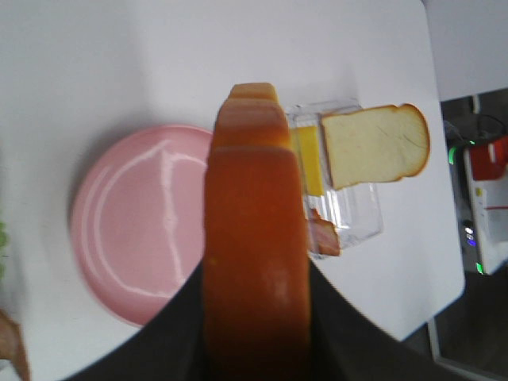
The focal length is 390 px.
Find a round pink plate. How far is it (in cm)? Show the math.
Position in the image: (135, 230)
Edges: (130, 322), (143, 129)
Apparent size = √((143 - 130)² + (322 - 129)²) = 193 px
Actual size ≈ 18.3 cm
Distance = focal length · actual size / apparent size = 390 · 18.3 / 193 = 37.0 cm
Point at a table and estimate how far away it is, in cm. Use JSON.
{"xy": [119, 63], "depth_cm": 40.4}
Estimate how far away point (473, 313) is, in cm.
241.9
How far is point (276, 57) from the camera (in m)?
0.530
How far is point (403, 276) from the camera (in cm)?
67.7
